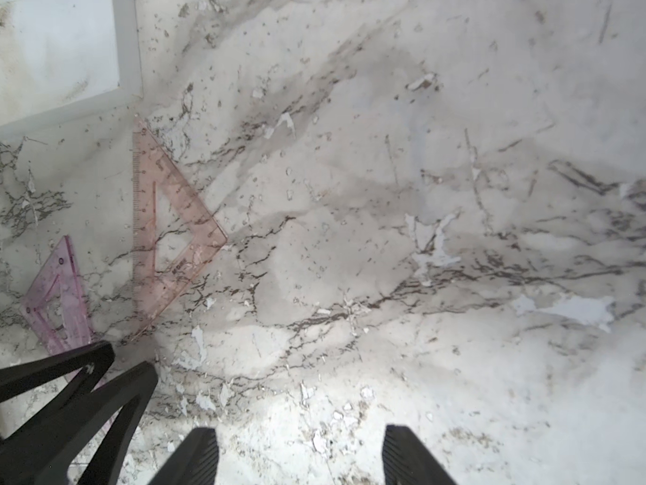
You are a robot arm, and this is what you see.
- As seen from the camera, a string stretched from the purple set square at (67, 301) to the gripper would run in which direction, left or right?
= right
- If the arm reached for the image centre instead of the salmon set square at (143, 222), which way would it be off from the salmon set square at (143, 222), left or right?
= right
